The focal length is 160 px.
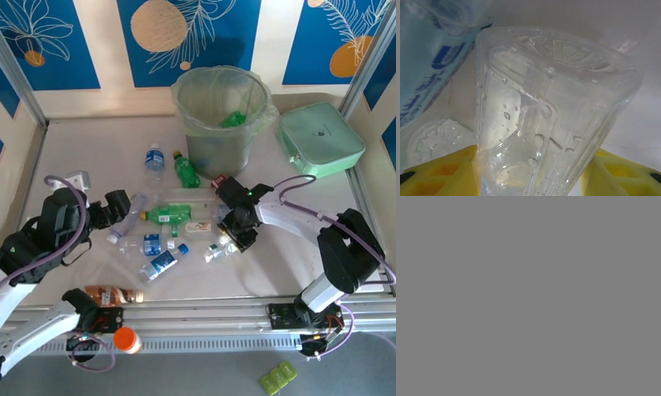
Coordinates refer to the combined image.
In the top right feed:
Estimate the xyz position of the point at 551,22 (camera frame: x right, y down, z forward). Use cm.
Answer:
(1.2, -4.2, 9.0)

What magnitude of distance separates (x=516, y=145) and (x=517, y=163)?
12mm

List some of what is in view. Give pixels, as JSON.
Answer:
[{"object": "clear bottle", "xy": [555, 115]}]

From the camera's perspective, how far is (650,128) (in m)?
0.121

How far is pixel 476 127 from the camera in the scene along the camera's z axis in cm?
13.5

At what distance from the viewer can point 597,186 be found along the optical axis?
0.228 feet

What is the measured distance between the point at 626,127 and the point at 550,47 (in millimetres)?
87

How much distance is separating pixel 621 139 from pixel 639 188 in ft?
0.265

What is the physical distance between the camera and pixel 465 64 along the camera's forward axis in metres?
0.110

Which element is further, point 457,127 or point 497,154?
point 457,127

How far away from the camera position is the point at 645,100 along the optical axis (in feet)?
0.358

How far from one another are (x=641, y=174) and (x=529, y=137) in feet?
0.165

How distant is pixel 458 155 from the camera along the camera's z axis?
0.079 m

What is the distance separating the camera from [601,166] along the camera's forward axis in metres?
0.069

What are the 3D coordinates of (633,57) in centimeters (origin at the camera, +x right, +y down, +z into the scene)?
(6.2, -2.4, 9.5)

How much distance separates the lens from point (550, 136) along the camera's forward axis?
7.9 centimetres

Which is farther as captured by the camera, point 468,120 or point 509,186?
point 468,120
